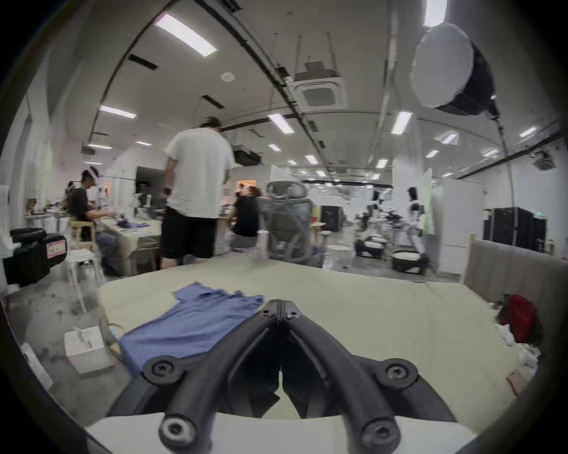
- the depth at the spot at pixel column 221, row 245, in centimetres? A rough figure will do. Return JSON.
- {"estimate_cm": 270}
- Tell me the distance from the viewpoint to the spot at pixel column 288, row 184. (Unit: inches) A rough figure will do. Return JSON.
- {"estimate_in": 51}
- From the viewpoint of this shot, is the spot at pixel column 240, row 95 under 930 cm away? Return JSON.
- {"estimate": true}
